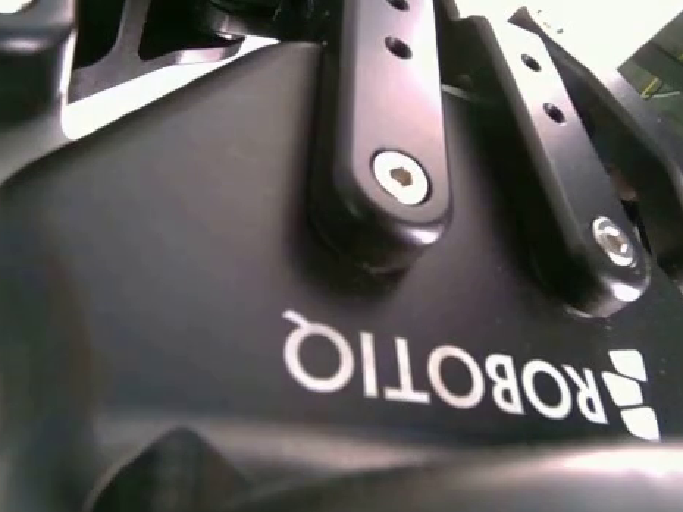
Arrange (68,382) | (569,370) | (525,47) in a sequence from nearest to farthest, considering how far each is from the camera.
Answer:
(68,382)
(569,370)
(525,47)

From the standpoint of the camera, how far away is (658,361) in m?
0.086

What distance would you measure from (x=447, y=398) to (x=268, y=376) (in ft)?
0.070

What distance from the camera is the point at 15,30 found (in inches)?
2.52

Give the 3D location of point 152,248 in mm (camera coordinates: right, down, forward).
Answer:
(-20, -1, 63)

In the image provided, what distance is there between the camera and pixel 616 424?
0.076 metres

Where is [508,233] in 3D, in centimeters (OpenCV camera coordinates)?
(2.6, -0.3, 8.8)

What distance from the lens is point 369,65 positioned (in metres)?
0.086

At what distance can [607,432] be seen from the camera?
2.93 inches

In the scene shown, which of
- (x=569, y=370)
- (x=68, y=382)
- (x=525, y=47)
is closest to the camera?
(x=68, y=382)

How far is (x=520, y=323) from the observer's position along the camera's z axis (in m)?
0.079

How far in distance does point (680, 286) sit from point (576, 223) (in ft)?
0.118

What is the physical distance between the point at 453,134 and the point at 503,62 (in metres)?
0.020

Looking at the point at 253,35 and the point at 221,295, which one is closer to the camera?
the point at 221,295

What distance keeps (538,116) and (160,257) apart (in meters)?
0.067

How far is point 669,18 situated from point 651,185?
0.498 feet

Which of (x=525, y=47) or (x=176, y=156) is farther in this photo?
(x=525, y=47)

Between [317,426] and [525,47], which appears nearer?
[317,426]

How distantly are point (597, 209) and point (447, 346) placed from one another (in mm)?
36

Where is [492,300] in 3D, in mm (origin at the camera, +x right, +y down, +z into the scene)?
(21, 6, 79)

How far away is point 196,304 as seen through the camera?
6.2 centimetres

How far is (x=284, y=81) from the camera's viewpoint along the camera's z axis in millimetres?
87

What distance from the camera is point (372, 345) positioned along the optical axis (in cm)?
6.7
